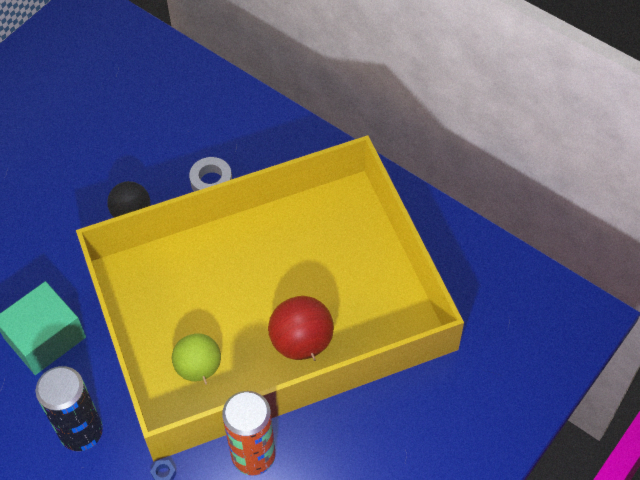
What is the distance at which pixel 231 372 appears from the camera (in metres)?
1.44

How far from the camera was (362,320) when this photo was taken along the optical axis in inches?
57.90

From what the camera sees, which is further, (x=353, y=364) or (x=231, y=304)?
(x=231, y=304)

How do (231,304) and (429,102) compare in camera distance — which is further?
(429,102)

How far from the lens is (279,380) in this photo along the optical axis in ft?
4.69

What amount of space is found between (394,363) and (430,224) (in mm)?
228

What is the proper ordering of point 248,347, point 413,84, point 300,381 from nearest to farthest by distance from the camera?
point 300,381
point 248,347
point 413,84

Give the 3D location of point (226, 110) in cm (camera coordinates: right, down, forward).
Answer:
(-13.4, -18.5, 165.2)

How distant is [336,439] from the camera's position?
4.564 feet

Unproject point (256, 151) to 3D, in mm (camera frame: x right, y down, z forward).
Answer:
(-89, -124, 1614)

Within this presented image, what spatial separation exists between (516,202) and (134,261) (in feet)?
2.06

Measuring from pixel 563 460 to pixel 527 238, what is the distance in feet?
1.80

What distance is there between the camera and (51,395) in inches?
50.40

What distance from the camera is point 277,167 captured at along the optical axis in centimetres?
150.8

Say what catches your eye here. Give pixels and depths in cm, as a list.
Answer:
- nut [163,465]: 136.8 cm
- box [40,328]: 141.1 cm

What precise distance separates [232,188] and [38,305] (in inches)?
11.32

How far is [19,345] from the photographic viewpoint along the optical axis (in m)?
1.40

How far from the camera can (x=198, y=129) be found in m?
1.64
